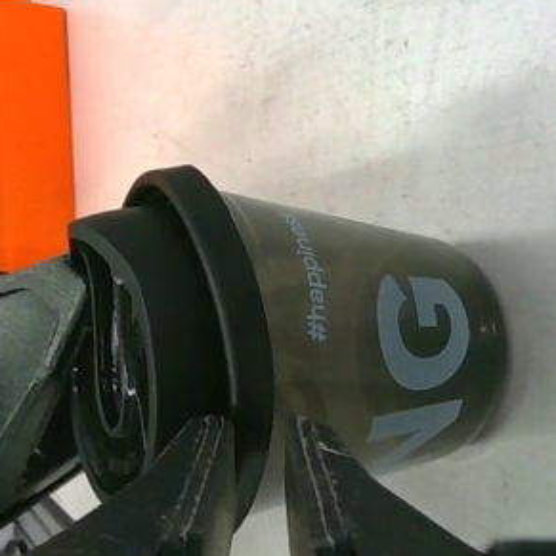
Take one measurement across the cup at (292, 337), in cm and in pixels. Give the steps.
Physical span ≈ 10.9 cm
Edge pixels: (91, 340), (504, 335)
Span in pixels = √((504 − 91)² + (340 − 335)²) = 413 px
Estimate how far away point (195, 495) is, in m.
0.103
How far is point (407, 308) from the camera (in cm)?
18.0
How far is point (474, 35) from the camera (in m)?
0.219
